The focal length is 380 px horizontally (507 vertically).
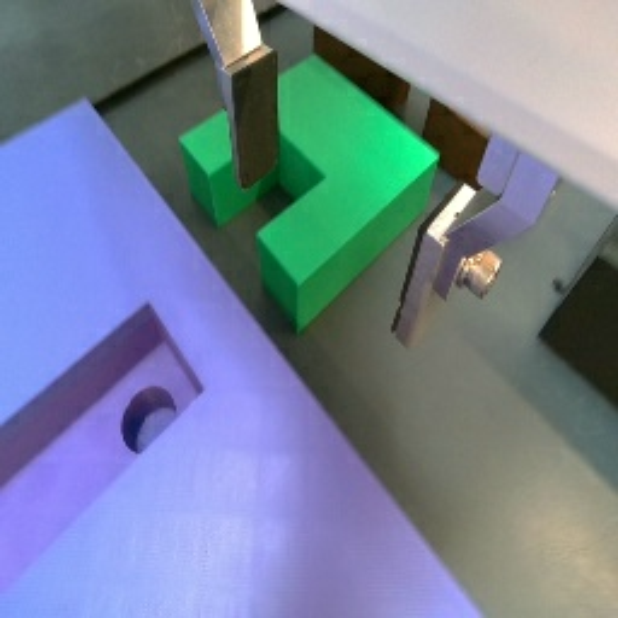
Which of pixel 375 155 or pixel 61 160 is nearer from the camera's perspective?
pixel 61 160

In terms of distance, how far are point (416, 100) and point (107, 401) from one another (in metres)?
0.246

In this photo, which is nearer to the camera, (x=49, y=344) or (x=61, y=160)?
(x=49, y=344)

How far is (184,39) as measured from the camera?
0.917 ft

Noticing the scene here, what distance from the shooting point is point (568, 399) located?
0.175 meters

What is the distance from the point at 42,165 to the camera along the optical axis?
158mm

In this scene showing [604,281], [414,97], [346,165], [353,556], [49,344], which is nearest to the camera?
[353,556]

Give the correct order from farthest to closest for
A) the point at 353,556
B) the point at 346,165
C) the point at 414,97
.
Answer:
the point at 414,97 > the point at 346,165 > the point at 353,556

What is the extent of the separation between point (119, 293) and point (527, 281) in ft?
0.656

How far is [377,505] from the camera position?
0.334 ft

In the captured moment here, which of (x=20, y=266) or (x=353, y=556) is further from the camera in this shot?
(x=20, y=266)

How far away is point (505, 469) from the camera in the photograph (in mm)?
160

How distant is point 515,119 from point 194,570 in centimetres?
10.1

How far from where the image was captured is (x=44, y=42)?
0.776 ft

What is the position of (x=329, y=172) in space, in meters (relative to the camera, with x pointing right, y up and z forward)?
(0.014, 0.054, 0.194)

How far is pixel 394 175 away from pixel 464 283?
3.68 inches

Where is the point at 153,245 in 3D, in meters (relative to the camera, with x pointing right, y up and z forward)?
(-0.055, 0.019, 0.140)

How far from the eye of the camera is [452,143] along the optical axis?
22.8cm

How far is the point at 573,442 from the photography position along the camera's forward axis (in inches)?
6.53

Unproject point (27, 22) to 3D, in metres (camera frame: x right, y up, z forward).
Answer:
(-0.169, 0.134, 0.232)

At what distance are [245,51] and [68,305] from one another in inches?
3.73

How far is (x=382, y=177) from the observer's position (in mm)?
193
